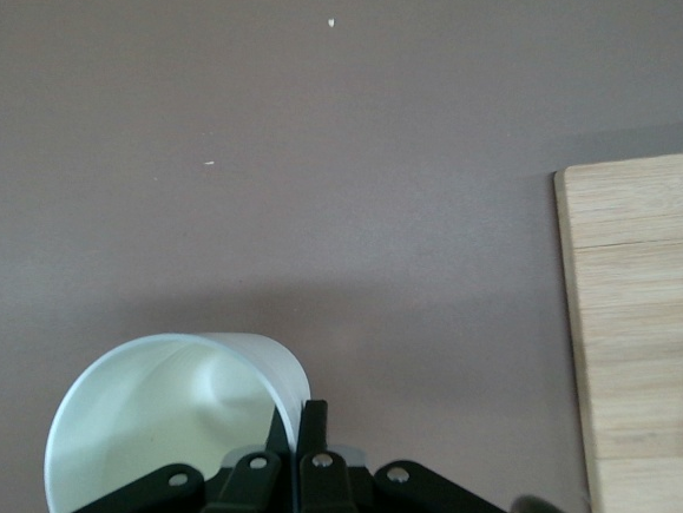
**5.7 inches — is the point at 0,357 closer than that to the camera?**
Nope

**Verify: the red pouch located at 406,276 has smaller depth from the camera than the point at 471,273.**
Not in the image

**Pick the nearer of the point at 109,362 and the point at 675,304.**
The point at 109,362

